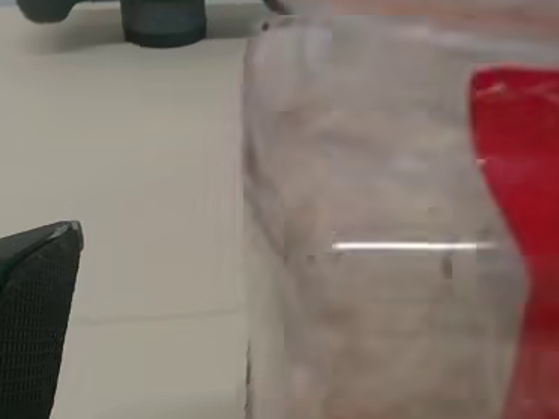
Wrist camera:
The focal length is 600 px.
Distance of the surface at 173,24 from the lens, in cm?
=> Roughly 43.1 cm.
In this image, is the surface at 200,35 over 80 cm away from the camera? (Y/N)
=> N.
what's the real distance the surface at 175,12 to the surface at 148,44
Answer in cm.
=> Roughly 3.2 cm.
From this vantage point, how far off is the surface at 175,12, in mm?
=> Roughly 428 mm.
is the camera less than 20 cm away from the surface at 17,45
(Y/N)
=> N.
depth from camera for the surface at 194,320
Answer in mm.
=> Roughly 211 mm.
